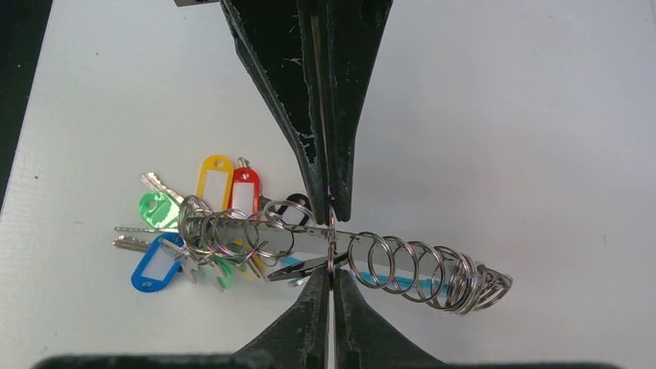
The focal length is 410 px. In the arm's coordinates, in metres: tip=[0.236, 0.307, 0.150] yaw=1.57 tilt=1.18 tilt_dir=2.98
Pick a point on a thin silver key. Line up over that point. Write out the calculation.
Thin silver key: pixel (150, 178)
Where the gripper would land: (256, 307)
Error right in the image ≈ -0.075 m
Error up in the image ≈ 0.082 m
Image right, in the arm's axes = (cos(yaw), sin(yaw)) = (cos(1.57), sin(1.57)) = (0.001, 1.000)
Image up, in the arm's axes = (-sin(yaw), cos(yaw)) = (-1.000, 0.001)
Move = error right × image right + error up × image up = -0.075 × (0.001, 1.000) + 0.082 × (-1.000, 0.001) = (-0.082, -0.075) m
Goal = tip + move = (0.236, 0.307) + (-0.082, -0.075) = (0.154, 0.232) m
Length of the move = √((-0.082)² + (-0.075)²) = 0.111 m
Lined up before moving (within 0.02 m)? 0.111 ≥ 0.02, so no
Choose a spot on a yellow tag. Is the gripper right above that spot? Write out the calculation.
Yellow tag: pixel (214, 183)
Where the gripper would land: (256, 307)
Error right in the image ≈ -0.034 m
Error up in the image ≈ 0.084 m
Image right, in the arm's axes = (cos(yaw), sin(yaw)) = (cos(1.57), sin(1.57)) = (0.001, 1.000)
Image up, in the arm's axes = (-sin(yaw), cos(yaw)) = (-1.000, 0.001)
Move = error right × image right + error up × image up = -0.034 × (0.001, 1.000) + 0.084 × (-1.000, 0.001) = (-0.084, -0.034) m
Goal = tip + move = (0.236, 0.307) + (-0.084, -0.034) = (0.152, 0.273) m
Length of the move = √((-0.084)² + (-0.034)²) = 0.091 m
Lined up (within 0.02 m)? 0.091 ≥ 0.02, so no
